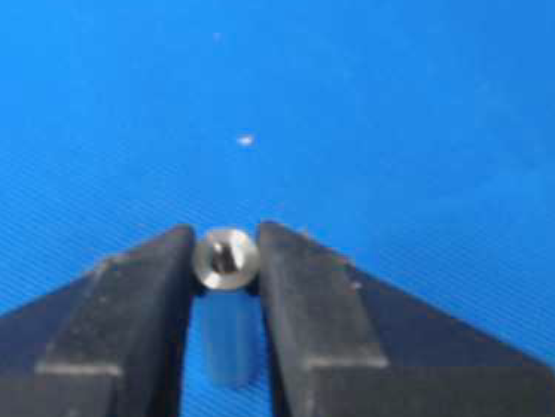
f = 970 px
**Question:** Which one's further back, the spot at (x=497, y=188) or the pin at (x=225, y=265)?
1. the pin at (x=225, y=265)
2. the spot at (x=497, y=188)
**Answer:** 2

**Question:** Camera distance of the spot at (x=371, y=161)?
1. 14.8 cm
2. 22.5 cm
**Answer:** 2

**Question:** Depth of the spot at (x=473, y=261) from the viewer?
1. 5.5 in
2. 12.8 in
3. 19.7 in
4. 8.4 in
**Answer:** 4

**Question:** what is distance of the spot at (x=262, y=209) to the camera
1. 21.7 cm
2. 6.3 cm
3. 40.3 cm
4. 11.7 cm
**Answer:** 1

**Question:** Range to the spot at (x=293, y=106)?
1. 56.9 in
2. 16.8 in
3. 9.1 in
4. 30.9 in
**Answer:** 3

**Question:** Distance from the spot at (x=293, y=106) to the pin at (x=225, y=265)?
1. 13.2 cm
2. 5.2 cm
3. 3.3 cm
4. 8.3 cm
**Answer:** 4

